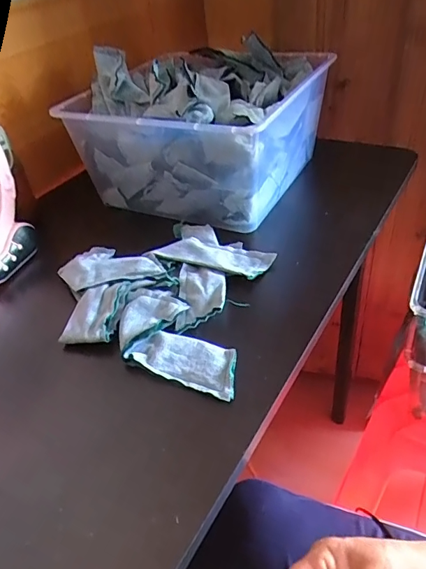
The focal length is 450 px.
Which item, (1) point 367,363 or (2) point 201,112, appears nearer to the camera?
(2) point 201,112

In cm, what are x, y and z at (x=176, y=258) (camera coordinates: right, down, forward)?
(-4.1, -2.9, 50.6)

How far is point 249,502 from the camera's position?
0.451 meters

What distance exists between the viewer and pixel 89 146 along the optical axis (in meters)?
0.582

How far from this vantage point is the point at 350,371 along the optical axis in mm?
1129

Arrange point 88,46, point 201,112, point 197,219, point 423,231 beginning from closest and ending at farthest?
point 201,112 < point 197,219 < point 88,46 < point 423,231

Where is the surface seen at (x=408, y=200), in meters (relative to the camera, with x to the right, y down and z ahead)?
(0.353, -0.151, 0.811)

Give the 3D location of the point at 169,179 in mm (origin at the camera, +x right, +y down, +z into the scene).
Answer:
(-54, -131, 559)

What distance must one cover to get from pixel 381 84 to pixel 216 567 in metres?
0.845

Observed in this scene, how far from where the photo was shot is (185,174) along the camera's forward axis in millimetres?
543

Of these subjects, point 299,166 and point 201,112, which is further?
point 299,166

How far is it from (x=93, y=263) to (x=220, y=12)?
2.164 ft

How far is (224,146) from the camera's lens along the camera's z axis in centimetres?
48.6

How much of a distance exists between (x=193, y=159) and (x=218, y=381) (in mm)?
271

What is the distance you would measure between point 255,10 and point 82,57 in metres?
0.320

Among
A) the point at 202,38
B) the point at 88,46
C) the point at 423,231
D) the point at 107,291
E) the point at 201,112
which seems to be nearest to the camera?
the point at 107,291

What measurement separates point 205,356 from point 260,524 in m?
0.181

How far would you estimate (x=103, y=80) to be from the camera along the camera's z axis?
61.6cm

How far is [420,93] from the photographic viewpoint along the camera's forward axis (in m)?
0.816

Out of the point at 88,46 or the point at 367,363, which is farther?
the point at 367,363

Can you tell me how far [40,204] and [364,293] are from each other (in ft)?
2.336

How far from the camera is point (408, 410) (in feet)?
2.174

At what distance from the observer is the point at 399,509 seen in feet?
3.439
